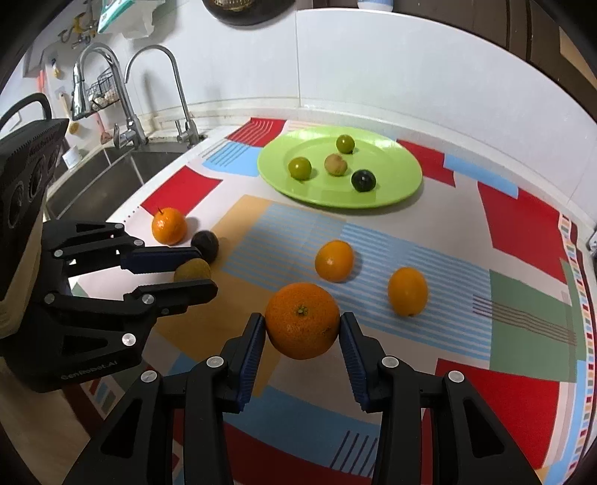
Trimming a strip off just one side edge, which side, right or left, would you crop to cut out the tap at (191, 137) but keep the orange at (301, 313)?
left
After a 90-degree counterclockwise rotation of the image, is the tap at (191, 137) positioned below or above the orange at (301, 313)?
below
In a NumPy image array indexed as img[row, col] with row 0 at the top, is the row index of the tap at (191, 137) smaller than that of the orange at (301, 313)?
yes
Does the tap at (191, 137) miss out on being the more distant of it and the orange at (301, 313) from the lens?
no
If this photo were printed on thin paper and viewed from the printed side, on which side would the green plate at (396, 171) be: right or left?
right
